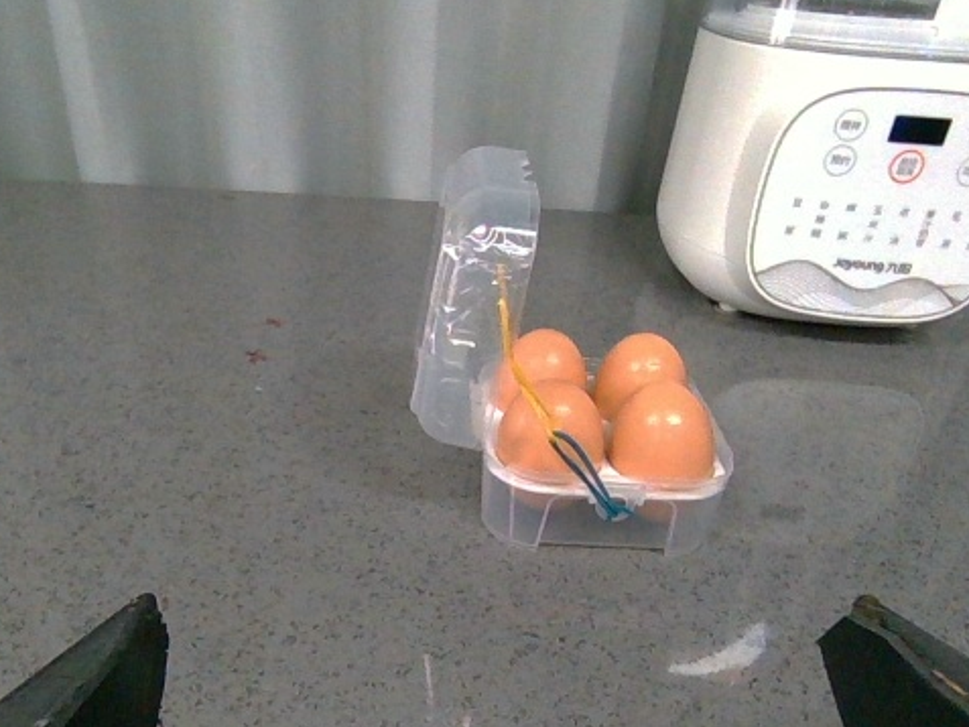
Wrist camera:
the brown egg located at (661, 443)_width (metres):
0.037
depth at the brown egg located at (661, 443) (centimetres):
31.2
